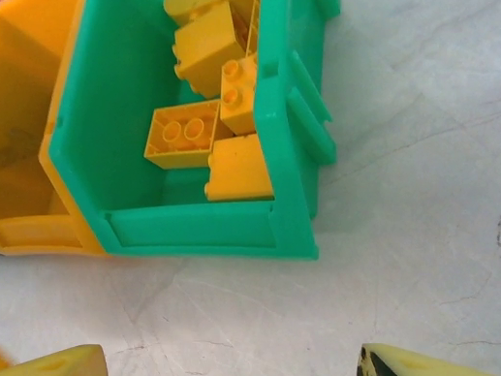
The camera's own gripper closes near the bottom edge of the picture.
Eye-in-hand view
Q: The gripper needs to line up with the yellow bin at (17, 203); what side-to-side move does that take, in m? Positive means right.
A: -0.158
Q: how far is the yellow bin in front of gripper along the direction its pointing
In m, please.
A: 0.192
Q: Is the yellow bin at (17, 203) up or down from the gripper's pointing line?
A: down
